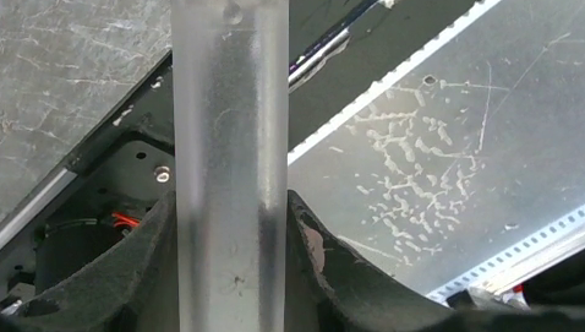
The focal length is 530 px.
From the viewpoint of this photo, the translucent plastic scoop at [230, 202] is 0.116 m away.
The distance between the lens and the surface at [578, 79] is 0.410 m.
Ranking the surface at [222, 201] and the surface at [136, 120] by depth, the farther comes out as the surface at [136, 120].
